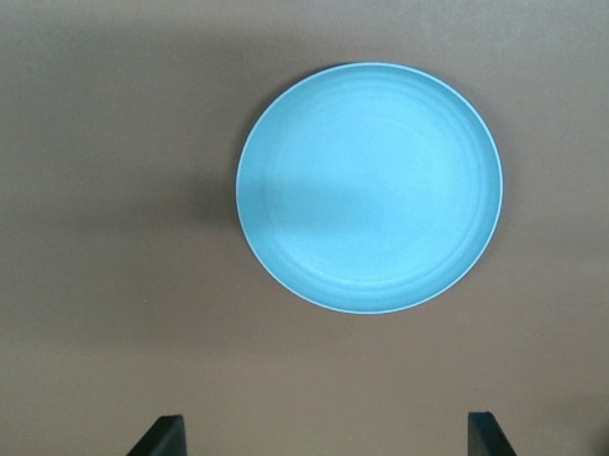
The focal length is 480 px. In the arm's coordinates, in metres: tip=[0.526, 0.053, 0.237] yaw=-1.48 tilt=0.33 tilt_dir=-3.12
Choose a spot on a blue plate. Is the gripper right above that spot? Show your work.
Blue plate: pixel (369, 181)
Where the gripper would land: (349, 194)
Error right in the image: about 0.017 m
Error up in the image: about 0.010 m
Image right, in the arm's axes = (cos(yaw), sin(yaw)) = (cos(-1.48), sin(-1.48)) = (0.091, -0.996)
Image up, in the arm's axes = (-sin(yaw), cos(yaw)) = (0.996, 0.091)
Move = error right * image right + error up * image up = 0.017 * (0.091, -0.996) + 0.010 * (0.996, 0.091) = (0.012, -0.016) m
Goal = tip + move = (0.526, 0.053) + (0.012, -0.016) = (0.538, 0.037) m
Length of the move = sqrt(0.012^2 + (-0.016)^2) = 0.02000 m
Lined up (within 0.02 m)? 0.02000 >= 0.02, so no
